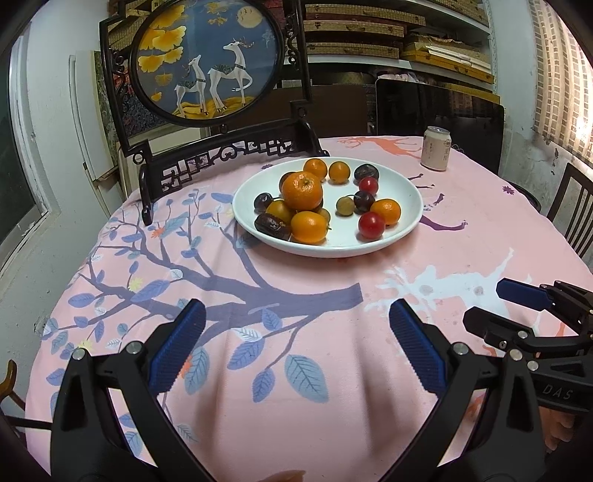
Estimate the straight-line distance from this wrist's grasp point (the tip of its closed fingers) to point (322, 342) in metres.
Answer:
0.069

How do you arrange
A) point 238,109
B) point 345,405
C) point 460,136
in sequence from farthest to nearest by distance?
point 460,136, point 238,109, point 345,405

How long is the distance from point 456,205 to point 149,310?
44.9cm

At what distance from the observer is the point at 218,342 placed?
0.173m

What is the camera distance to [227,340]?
0.570 ft

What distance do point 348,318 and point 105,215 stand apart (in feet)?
4.825

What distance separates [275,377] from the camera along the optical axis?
0.147 m

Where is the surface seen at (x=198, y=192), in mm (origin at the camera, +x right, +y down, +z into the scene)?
(-180, -77, 388)

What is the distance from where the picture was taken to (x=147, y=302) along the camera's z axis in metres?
0.209

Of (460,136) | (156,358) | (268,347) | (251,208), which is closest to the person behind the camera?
(156,358)

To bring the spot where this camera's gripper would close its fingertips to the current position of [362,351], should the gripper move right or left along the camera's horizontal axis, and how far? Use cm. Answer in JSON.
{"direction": "right", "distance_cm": 5.3}

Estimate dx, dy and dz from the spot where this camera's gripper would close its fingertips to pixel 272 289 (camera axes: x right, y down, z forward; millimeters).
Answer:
(-23, 18, 86)

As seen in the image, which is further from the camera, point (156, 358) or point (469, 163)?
point (469, 163)

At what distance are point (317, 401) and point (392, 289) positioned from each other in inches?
4.88

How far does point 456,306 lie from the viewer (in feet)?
0.573

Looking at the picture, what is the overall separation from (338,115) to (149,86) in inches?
38.60

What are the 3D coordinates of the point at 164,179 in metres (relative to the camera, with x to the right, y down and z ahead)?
(-0.264, -0.112, 0.392)

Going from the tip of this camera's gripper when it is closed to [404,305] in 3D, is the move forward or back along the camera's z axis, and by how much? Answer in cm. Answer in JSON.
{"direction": "back", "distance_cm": 3.2}

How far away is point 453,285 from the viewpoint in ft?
0.639

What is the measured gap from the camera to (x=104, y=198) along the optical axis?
39.16 inches

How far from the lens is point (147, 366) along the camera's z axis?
0.188 feet

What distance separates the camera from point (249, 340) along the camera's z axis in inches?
6.87

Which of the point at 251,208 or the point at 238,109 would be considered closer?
the point at 251,208

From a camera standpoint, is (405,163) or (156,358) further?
(405,163)

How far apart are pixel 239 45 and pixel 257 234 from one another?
1.248 ft

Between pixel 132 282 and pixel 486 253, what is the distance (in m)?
0.460

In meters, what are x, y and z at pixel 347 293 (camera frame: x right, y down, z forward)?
(0.048, 0.055, 0.206)
